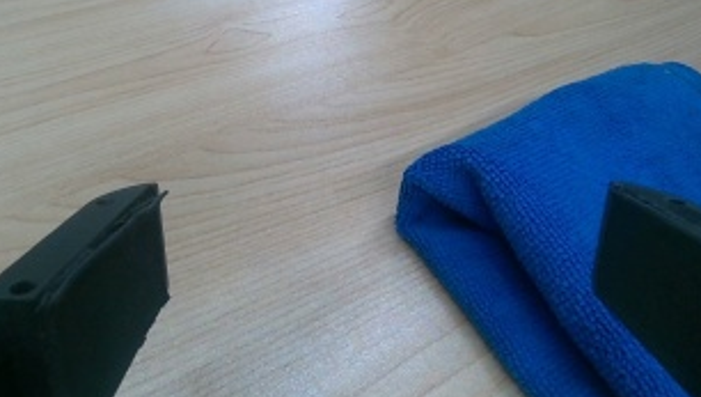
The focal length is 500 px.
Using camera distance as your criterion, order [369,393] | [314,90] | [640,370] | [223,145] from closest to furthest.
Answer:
1. [640,370]
2. [369,393]
3. [223,145]
4. [314,90]

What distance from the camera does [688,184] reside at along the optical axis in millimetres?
190

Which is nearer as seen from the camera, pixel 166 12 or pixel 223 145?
pixel 223 145

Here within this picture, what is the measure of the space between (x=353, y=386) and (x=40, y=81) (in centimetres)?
16.6

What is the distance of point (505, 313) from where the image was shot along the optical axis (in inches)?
6.02

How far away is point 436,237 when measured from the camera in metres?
0.167

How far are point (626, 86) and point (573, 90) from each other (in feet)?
0.091

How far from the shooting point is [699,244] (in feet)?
0.243

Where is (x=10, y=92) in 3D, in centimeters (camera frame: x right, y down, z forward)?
(-13.3, -4.1, 18.4)

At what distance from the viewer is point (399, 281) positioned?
0.165 m

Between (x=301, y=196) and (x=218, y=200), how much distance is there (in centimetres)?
2.9

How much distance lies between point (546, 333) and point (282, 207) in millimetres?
92

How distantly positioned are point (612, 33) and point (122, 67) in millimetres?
250

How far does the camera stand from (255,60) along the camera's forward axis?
21.6cm

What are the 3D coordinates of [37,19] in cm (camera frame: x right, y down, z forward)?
(-13.9, -8.0, 21.0)

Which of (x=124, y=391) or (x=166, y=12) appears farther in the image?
(x=166, y=12)

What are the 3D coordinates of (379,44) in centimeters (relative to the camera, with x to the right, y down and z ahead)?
(1.3, -7.3, 23.5)

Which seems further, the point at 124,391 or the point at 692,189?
the point at 692,189

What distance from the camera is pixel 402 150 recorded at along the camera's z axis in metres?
0.199

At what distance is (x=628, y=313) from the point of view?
8.9 centimetres

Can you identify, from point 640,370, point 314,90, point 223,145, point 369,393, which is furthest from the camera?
point 314,90

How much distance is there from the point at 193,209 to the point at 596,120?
148 millimetres

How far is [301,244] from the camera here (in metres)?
0.167
